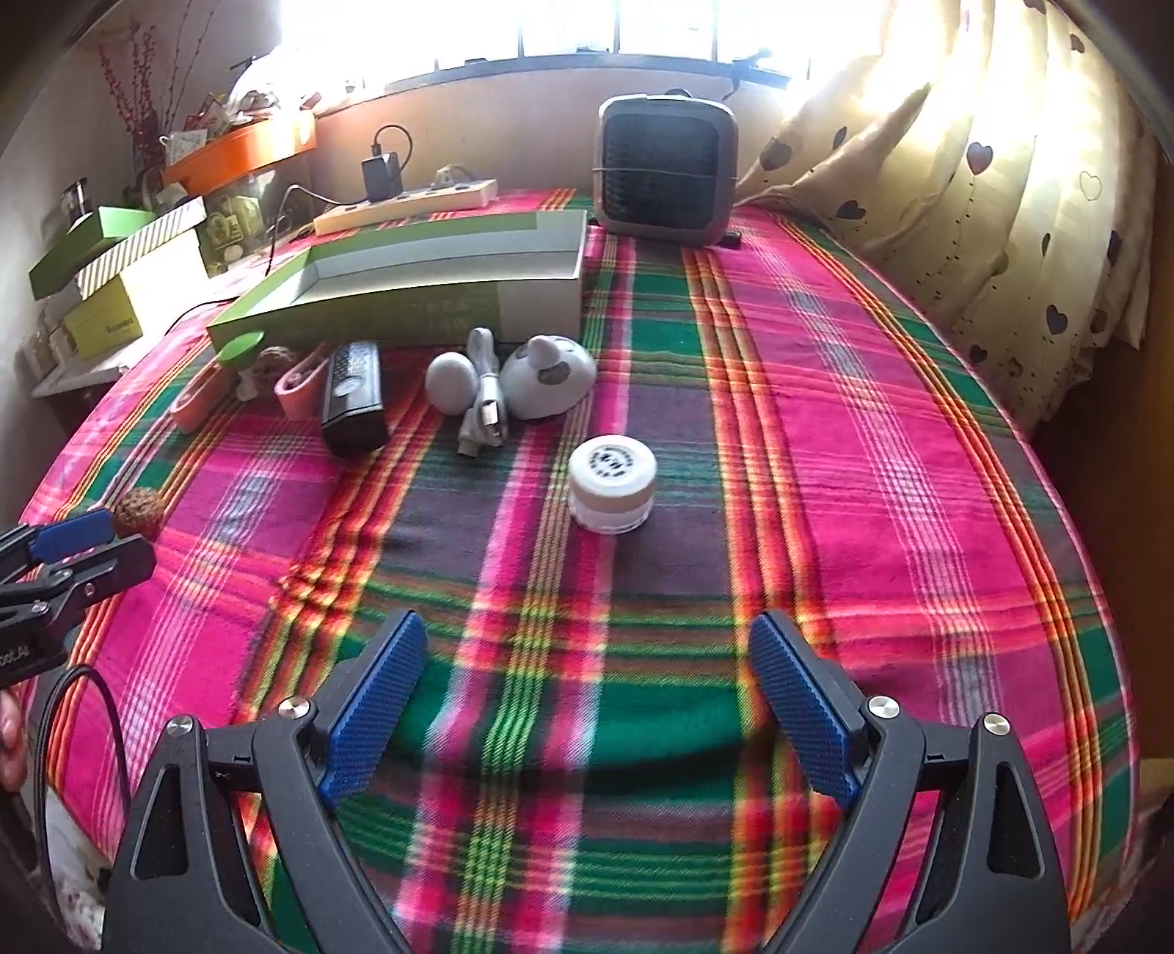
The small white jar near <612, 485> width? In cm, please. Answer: The small white jar near <612, 485>: about 2.6 cm.
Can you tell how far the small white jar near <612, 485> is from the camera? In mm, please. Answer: It's about 131 mm away.
